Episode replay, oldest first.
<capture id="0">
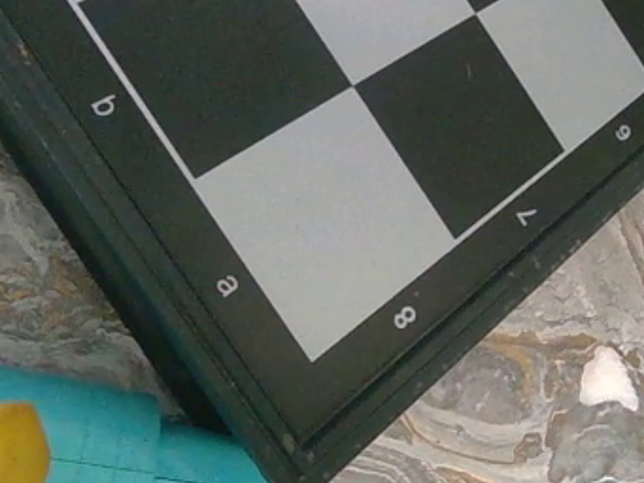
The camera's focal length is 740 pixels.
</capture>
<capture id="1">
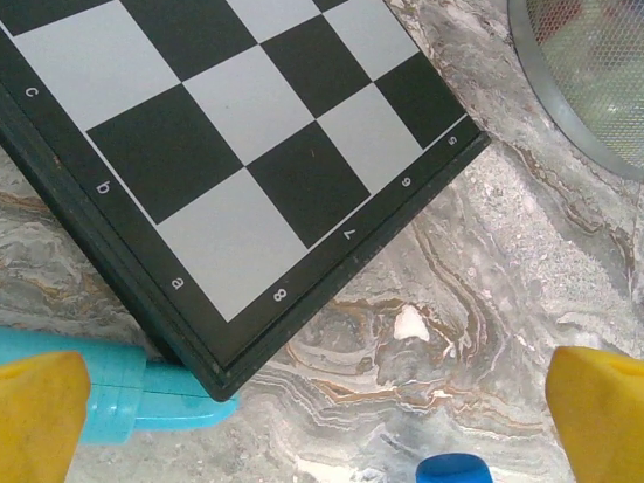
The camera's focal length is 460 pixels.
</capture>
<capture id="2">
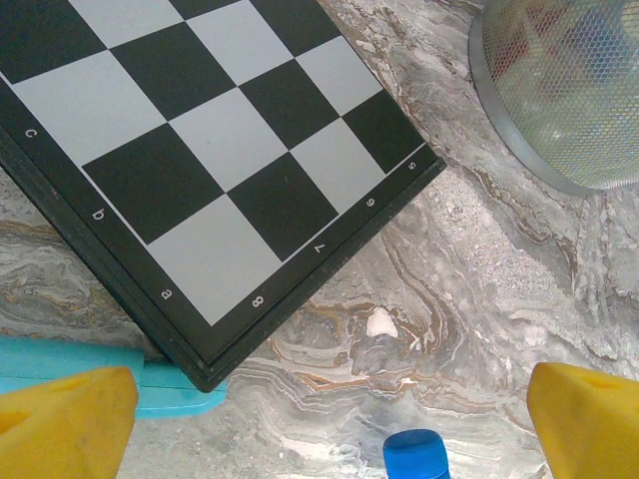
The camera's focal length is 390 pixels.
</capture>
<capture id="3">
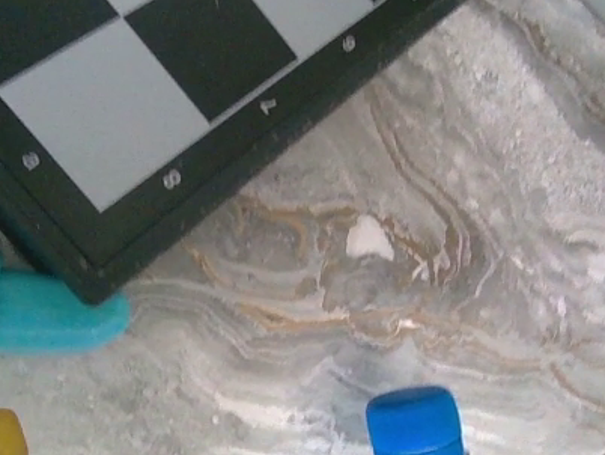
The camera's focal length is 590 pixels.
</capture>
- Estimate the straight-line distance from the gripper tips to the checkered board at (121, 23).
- 13 cm, roughly.
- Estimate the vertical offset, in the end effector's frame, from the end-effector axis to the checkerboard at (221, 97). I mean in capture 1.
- Should be 3 cm up.
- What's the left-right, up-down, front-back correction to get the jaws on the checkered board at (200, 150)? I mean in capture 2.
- Roughly 6 cm left, 3 cm up and 10 cm forward.
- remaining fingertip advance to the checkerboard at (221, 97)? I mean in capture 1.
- The checkerboard at (221, 97) is 11 cm ahead.
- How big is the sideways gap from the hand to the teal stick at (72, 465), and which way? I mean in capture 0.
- It's 6 cm left.
